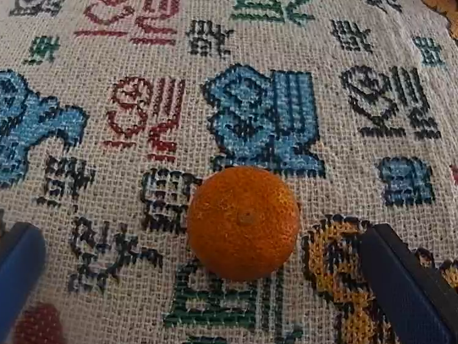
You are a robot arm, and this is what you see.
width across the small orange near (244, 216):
1.2 inches
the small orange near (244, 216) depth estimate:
3.6 inches
